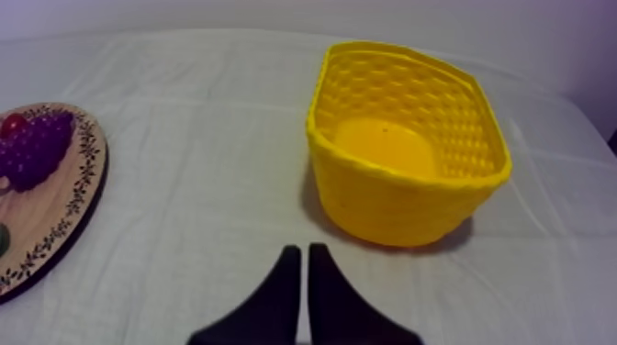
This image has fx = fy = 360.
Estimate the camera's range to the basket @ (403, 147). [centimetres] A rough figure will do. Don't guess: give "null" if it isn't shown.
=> Around 43cm
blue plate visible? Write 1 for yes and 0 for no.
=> 0
